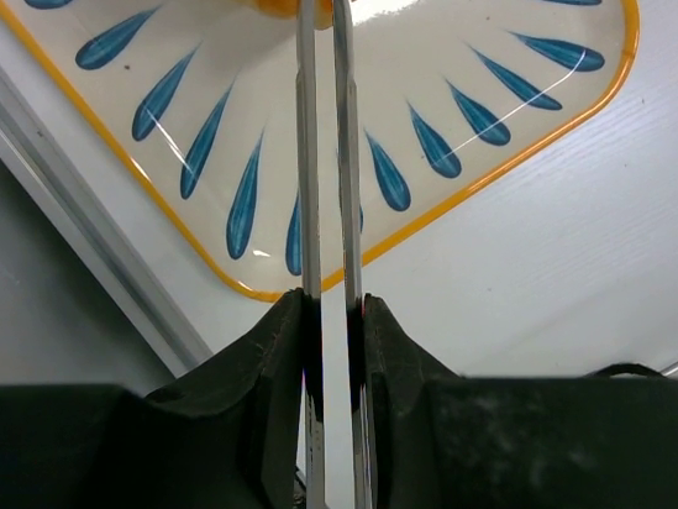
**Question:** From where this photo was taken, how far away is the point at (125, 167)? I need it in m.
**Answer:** ~0.248 metres

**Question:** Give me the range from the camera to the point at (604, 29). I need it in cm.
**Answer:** ~25.9 centimetres

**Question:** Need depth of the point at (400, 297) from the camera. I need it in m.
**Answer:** ~0.303 metres

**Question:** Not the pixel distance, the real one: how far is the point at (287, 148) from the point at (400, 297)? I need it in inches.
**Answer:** ~4.6 inches

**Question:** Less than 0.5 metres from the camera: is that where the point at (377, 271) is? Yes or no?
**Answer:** yes

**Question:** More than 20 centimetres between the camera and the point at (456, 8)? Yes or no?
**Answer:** yes

